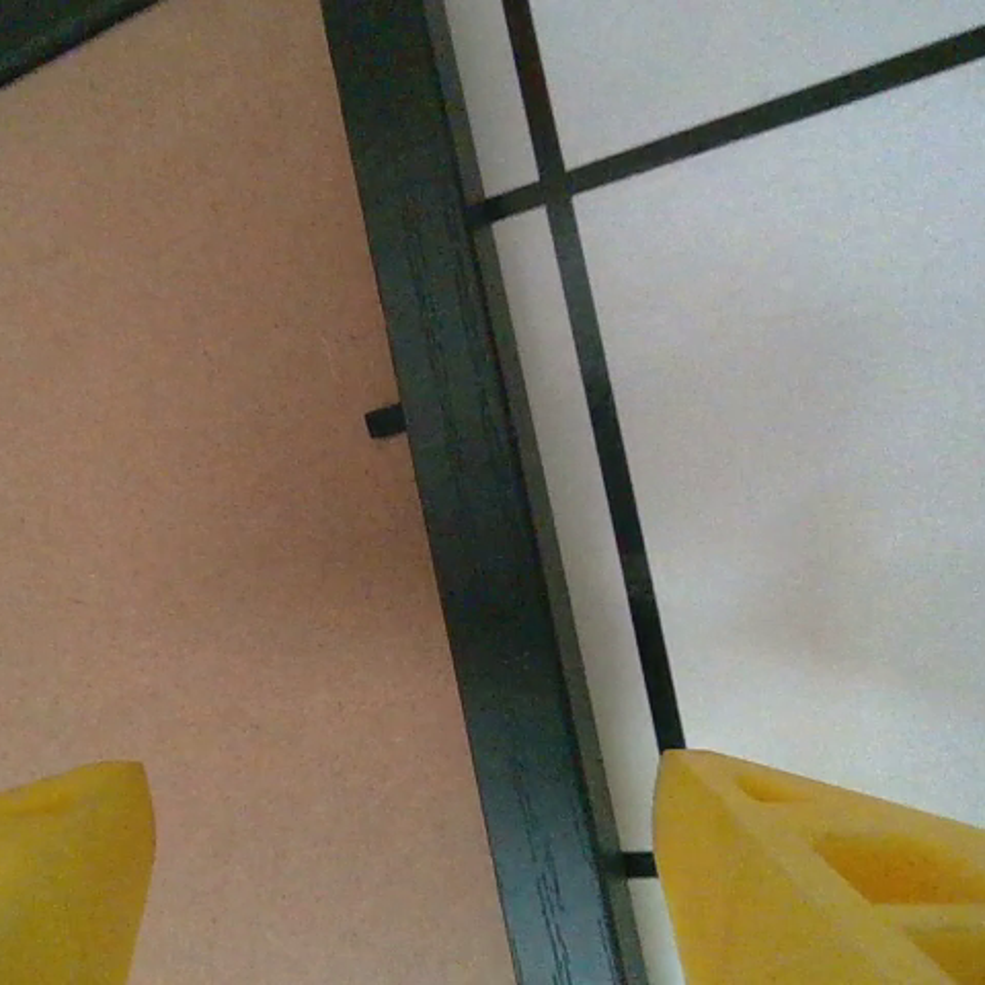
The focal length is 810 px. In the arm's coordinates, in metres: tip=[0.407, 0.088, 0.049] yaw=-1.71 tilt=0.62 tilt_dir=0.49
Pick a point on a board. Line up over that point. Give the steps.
Board: at (33, 452)
Going straight down, the gripper lands at: (465, 744)
Gap right in the picture ≈ -0.088 m
Gap up in the picture ≈ 0.046 m
Picture right, in the arm's axes = (cos(yaw), sin(yaw)) = (cos(-1.71), sin(-1.71)) = (-0.139, -0.990)
Picture up, in the arm's axes = (-sin(yaw), cos(yaw)) = (0.990, -0.139)
Move = gap right * picture right + gap up * picture up = -0.088 * (-0.139, -0.990) + 0.046 * (0.990, -0.139) = (0.058, 0.081) m
Target = tip + move = (0.407, 0.088) + (0.058, 0.081) = (0.465, 0.169) m
Distance to move = sqrt(0.058^2 + 0.081^2) = 0.100 m
Lined up to begin with (within 0.02 m)? 0.100 >= 0.02, so no
